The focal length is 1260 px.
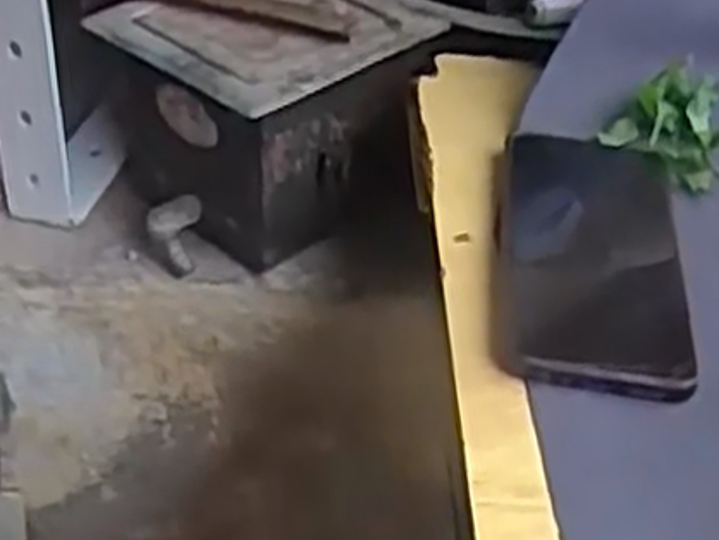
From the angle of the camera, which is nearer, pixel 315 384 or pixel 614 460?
pixel 614 460

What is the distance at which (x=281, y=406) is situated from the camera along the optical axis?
0.720m

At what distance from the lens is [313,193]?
26.92 inches

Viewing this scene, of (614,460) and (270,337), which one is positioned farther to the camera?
(270,337)

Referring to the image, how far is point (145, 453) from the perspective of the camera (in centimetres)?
74.0

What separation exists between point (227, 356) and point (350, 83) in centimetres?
16.8

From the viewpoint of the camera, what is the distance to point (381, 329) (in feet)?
2.221

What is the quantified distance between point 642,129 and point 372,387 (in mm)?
202

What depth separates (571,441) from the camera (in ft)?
1.518

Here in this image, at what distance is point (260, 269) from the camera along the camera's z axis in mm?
679

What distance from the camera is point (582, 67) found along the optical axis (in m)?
0.653

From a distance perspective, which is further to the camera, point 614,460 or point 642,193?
point 642,193

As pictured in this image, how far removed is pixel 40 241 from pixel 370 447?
22.2cm

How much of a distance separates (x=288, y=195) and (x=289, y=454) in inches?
6.70

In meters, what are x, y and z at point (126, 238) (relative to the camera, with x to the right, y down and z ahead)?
(-0.125, -0.017, 0.679)

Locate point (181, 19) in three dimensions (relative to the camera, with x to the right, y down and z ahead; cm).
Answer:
(-9.2, -12.9, 65.7)

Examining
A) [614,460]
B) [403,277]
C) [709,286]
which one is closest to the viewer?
[614,460]

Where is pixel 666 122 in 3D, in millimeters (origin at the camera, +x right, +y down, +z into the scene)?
(153, -73, 632)

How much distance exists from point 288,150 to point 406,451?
20.0cm

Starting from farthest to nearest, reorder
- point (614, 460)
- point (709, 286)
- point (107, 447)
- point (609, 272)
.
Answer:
point (609, 272) > point (107, 447) > point (709, 286) > point (614, 460)

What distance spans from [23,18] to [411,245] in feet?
0.736

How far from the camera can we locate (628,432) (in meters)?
0.468

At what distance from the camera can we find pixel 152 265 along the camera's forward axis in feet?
2.193
